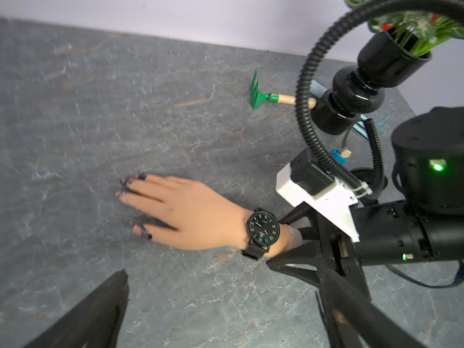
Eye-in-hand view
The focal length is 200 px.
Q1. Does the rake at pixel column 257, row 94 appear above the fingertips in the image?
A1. Yes.

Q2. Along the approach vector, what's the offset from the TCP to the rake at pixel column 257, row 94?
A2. 372mm.

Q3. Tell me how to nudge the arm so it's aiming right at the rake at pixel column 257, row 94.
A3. 80mm right and 38mm up.

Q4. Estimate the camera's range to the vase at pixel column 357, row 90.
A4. 364mm.

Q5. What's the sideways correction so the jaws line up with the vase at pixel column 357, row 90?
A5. 257mm right.

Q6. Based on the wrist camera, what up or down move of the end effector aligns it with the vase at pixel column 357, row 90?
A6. 50mm up.

